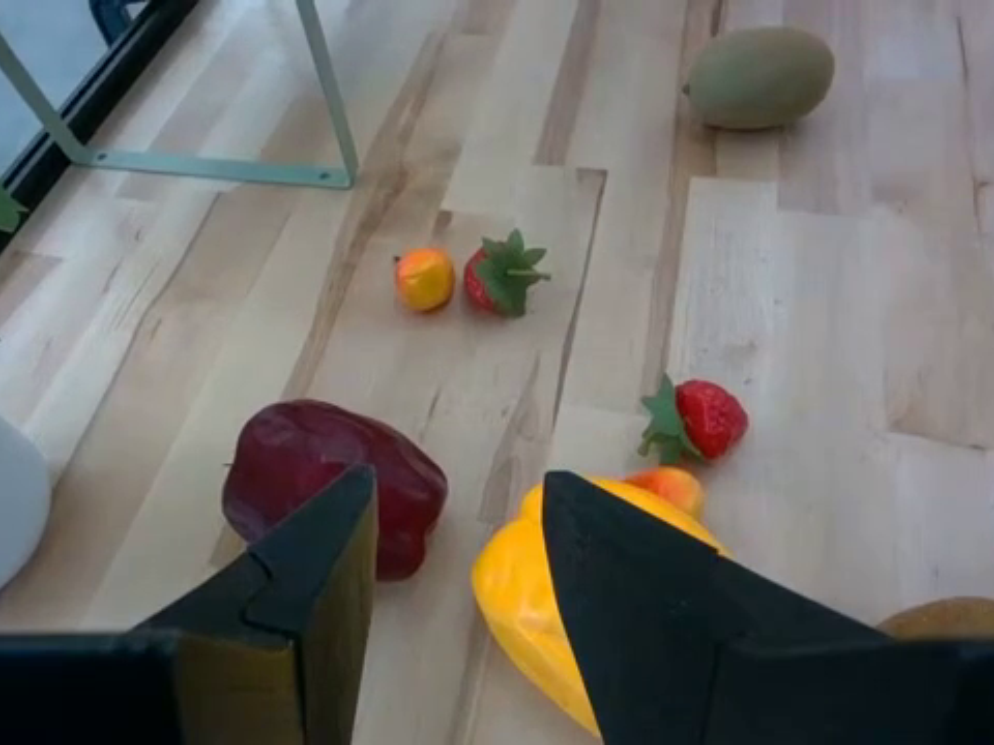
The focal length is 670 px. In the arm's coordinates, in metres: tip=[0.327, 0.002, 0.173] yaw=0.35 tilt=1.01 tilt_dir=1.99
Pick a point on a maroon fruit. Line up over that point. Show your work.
Maroon fruit: at (299, 454)
Going straight down, the gripper lands at: (483, 709)
Error right in the image ~ -0.059 m
Error up in the image ~ 0.074 m
Image right, in the arm's axes = (cos(yaw), sin(yaw)) = (cos(0.35), sin(0.35)) = (0.939, 0.343)
Image up, in the arm's axes = (-sin(yaw), cos(yaw)) = (-0.343, 0.939)
Move = error right * image right + error up * image up = -0.059 * (0.939, 0.343) + 0.074 * (-0.343, 0.939) = (-0.081, 0.049) m
Target = tip + move = (0.327, 0.002) + (-0.081, 0.049) = (0.246, 0.051) m
Distance to move = sqrt((-0.081)**2 + 0.049**2) = 0.095 m
Lined up to begin with (within 0.02 m)? 0.095 >= 0.02, so no
